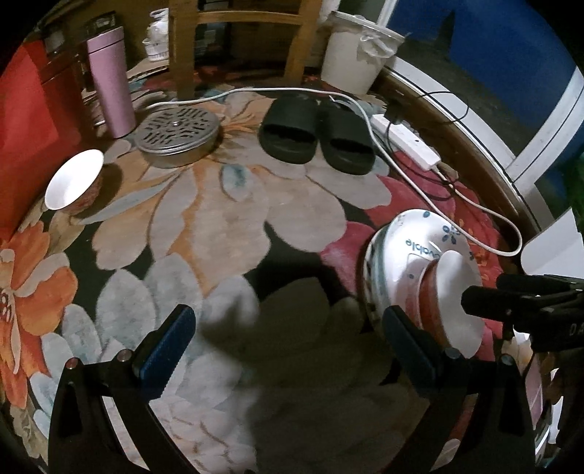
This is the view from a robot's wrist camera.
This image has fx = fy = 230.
Of pixel (x=376, y=119) and pixel (x=333, y=251), is the latter farther from the camera? Write 1 for yes and 0 for no. Answer: 0
distance pixel (x=200, y=132) and pixel (x=358, y=408)
Tell me briefly. Answer: Approximately 406 mm.
Which is further into the scene, pixel (x=200, y=132) or pixel (x=301, y=379)? Tell me briefly. Answer: My answer is pixel (x=200, y=132).
